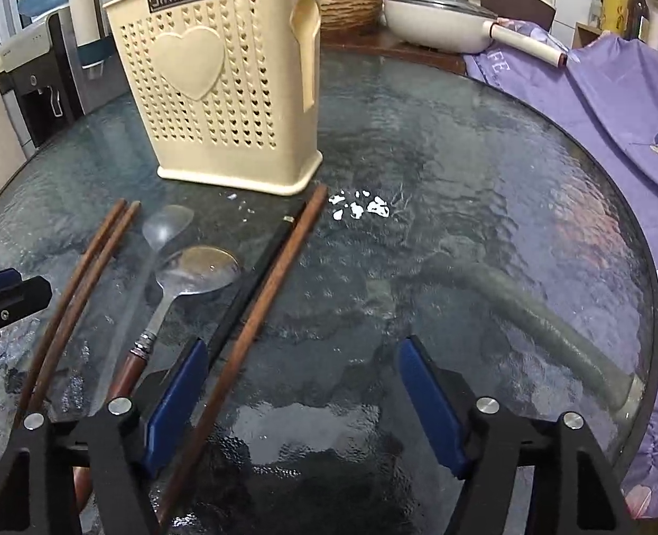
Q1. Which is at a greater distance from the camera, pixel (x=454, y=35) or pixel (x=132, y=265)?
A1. pixel (x=454, y=35)

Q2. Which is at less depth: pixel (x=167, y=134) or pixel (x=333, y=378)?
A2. pixel (x=333, y=378)

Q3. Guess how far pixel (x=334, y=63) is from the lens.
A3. 48.5 cm

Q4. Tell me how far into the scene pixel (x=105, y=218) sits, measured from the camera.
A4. 21.1 cm

